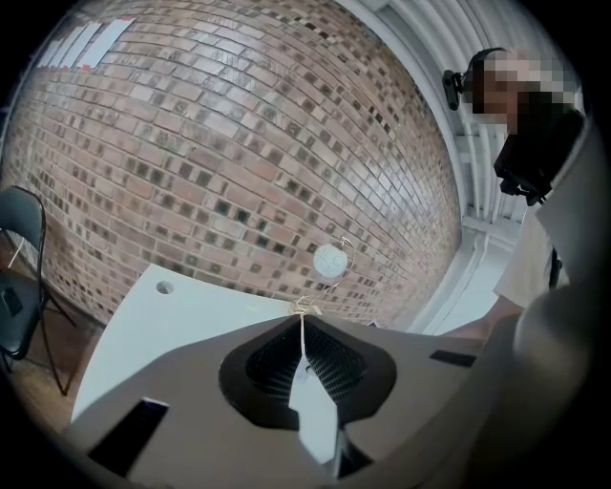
Need depth of the point at (208, 281) from the camera. [centimetres] Round it.
Answer:
54 cm
Please compare the point at (179, 248) and the point at (368, 341) and say which is nearer to the camera.
Answer:
the point at (368, 341)
Does the camera see the point at (385, 128) at a greater distance than the point at (193, 250)?
Answer:
yes
How far does the point at (308, 197) lie from the point of view of this shot (centimetres)? Round it.
Answer:
57 cm
How far is the point at (278, 180) from me, looking through this camera (centimetres)? Round it.
Answer:
50 cm
How far is the point at (208, 281) away from the point at (368, 341) (centimetres)? Round it.
Answer:
65 cm
